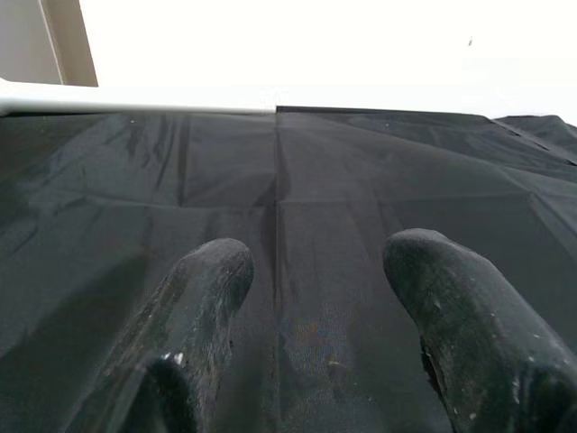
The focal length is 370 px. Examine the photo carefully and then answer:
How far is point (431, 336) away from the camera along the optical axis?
0.078 meters

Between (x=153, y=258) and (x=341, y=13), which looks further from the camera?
(x=341, y=13)

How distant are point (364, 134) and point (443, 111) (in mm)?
147

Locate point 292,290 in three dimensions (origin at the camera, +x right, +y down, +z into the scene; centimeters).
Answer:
(0.3, 5.2, 24.3)

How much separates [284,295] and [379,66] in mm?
372

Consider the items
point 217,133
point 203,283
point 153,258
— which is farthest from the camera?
point 217,133

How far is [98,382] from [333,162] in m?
0.357

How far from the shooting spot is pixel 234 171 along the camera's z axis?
36.6cm

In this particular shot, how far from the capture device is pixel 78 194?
318mm

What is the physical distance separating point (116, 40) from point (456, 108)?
0.466 metres

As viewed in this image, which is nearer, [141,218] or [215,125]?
[141,218]

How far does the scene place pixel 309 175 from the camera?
370mm

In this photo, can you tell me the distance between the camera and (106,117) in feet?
1.494

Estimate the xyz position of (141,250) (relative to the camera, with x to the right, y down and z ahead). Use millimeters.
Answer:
(-108, 28, 266)

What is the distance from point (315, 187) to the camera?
35.3cm

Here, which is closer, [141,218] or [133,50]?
[141,218]

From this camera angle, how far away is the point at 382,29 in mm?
467

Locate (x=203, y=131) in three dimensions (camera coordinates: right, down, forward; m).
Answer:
(-0.103, -0.098, 0.441)

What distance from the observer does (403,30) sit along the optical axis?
47.0cm

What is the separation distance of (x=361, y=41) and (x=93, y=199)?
1.226 ft

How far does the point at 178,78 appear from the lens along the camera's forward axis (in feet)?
1.567

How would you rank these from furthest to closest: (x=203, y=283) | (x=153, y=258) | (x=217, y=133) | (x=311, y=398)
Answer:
(x=217, y=133) → (x=153, y=258) → (x=311, y=398) → (x=203, y=283)

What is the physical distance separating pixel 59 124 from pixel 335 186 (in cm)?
33.8
